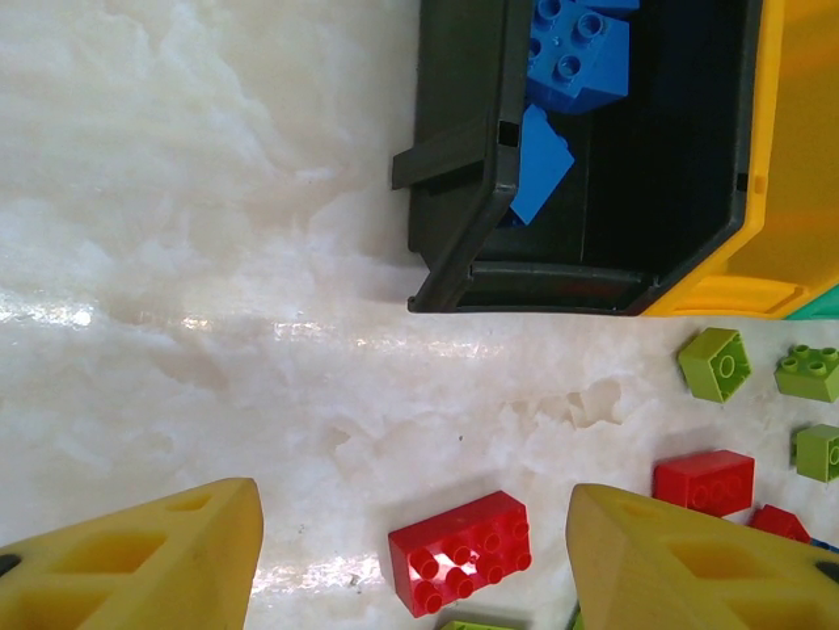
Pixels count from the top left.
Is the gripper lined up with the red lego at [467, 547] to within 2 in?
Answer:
no
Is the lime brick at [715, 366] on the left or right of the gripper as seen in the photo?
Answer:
right
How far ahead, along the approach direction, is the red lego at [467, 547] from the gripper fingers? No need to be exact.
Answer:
about 9 cm
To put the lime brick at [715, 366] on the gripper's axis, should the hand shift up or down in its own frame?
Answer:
down
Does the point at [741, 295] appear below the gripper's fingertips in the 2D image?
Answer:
no
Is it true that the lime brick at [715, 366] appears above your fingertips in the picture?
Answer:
yes
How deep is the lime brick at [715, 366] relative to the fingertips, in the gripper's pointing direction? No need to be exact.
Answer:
about 18 cm
